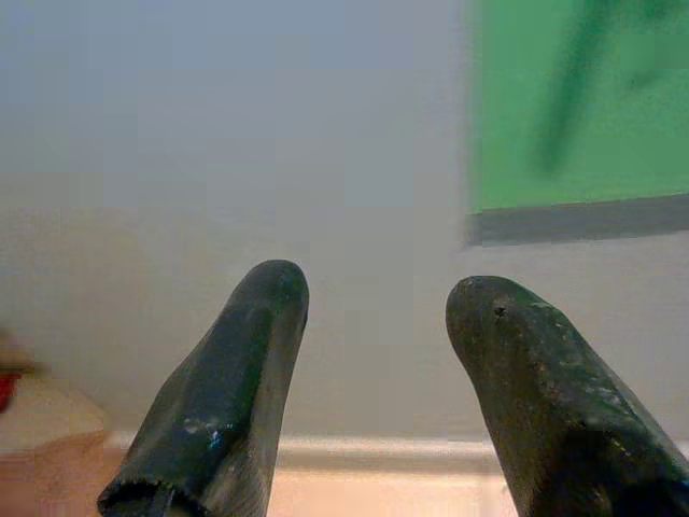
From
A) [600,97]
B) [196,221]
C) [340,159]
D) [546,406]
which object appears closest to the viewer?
[546,406]

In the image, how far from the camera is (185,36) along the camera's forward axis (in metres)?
0.328

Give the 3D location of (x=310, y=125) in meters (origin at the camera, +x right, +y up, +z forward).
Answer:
(-0.027, 0.108, 0.363)

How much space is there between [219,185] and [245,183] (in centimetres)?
2.8

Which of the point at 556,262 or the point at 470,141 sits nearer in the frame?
the point at 470,141

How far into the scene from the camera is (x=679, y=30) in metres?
0.274

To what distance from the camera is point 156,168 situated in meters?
0.414

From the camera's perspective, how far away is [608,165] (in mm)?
339

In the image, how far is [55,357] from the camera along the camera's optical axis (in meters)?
0.760

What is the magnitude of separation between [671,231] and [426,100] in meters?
0.249

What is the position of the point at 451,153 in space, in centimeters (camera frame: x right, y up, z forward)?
(9.0, 8.3, 35.9)

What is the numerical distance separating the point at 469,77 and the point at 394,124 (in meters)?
0.067

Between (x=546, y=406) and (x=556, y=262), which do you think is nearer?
(x=546, y=406)

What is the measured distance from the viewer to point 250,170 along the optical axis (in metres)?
0.402

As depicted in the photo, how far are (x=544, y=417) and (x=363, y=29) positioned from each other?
0.307 meters

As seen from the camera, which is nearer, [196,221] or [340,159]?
[340,159]

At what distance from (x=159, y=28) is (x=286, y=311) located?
33.1 centimetres

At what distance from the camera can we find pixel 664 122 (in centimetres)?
31.1

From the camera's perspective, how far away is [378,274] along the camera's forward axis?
465mm

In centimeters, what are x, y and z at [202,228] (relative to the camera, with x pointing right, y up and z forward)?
(-14.7, 2.6, 45.7)

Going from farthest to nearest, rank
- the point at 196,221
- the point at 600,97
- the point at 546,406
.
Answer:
1. the point at 196,221
2. the point at 600,97
3. the point at 546,406

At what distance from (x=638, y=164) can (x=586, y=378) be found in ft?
1.145

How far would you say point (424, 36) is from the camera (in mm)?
302
